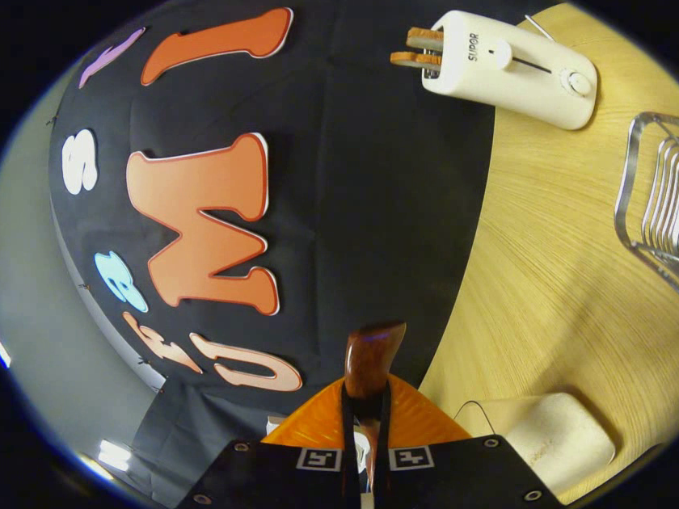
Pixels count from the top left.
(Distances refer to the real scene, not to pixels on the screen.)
Measure the point at (410, 114) to the point at (228, 219), straight line. Roughly is fine. Tell me briefly.
Answer: approx 35 cm
what is distance of the point at (406, 351) to the camera
Roughly is fine. Tell me briefly.
Answer: Roughly 57 cm from the viewpoint.
what depth is the point at (394, 105) at
Roughly is fine. Answer in a sentence.
Answer: The depth is 32 cm.
Please estimate how far the point at (406, 351) lies from the point at (394, 105). Roughly is fine. Answer in a sentence.
Answer: I get 59 cm.
